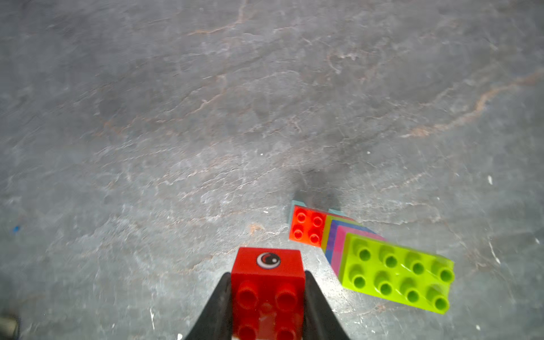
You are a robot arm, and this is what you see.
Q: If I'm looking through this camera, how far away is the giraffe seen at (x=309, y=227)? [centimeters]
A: 19.1 centimeters.
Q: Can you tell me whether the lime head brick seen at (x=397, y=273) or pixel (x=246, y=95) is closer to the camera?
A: The lime head brick seen at (x=397, y=273).
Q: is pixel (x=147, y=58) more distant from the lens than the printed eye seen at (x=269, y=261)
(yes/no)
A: Yes.
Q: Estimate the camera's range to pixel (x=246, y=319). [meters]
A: 0.080 meters.
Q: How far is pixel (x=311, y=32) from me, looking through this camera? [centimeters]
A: 25.3 centimeters.
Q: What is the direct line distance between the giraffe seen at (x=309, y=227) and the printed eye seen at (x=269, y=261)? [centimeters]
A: 11.2 centimeters.
